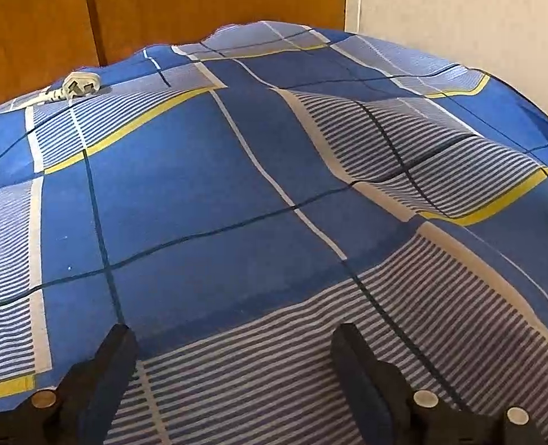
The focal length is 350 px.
how far away is pixel column 246, row 214 from the camera in this shot
Report lengths in cm. Say it as you would aloud.
Answer:
Seventeen centimetres.
Let me know the depth of pixel column 415, row 346. Report lengths in cm. Say it as you would aloud.
Answer:
Twelve centimetres.
So how far is pixel column 284, row 395 from pixel column 415, row 346 in cm? Say it as you would aloud.
Answer:
Five centimetres.
